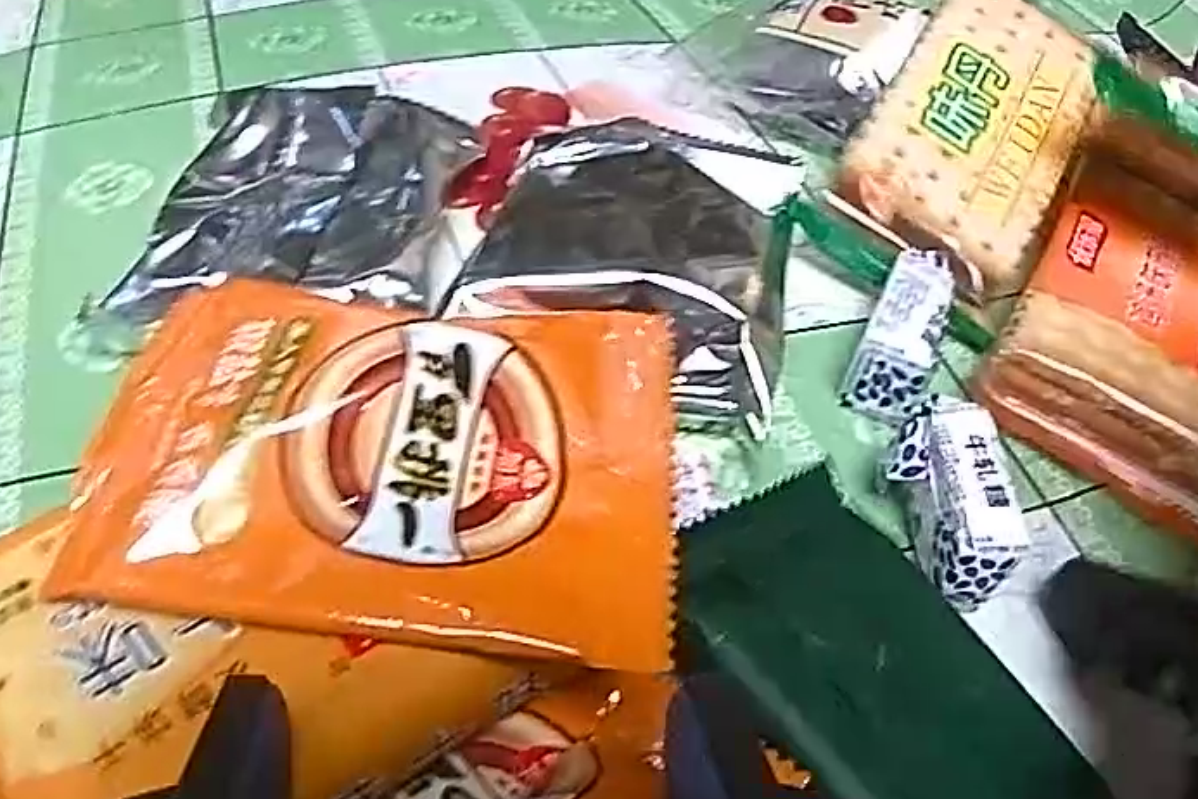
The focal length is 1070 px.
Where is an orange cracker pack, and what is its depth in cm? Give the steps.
Pixel: (298, 459)
Opposite edges: (91, 444), (670, 495)
Apparent span = √((670 - 91)² + (495 - 444)²) = 581 px
Real span ≈ 8.8 cm
Distance from the camera = focal length · real span / apparent span = 1070 · 8.8 / 581 = 16.2 cm
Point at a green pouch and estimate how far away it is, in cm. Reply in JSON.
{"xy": [854, 663], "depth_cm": 15.7}
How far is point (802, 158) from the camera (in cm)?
27.2
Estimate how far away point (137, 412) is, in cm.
15.9
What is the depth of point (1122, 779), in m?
0.148
